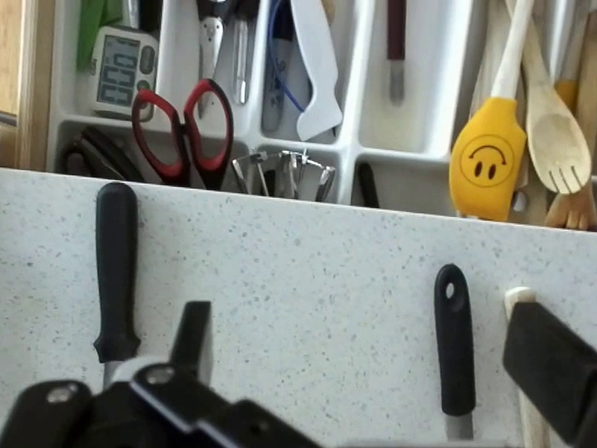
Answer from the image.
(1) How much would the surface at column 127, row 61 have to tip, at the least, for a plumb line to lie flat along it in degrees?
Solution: 87 deg
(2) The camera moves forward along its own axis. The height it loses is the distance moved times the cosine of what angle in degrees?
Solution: 9 deg
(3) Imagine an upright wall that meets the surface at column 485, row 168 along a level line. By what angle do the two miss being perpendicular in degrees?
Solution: 14 deg
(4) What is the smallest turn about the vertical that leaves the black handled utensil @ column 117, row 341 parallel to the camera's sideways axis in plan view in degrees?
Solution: 89 deg
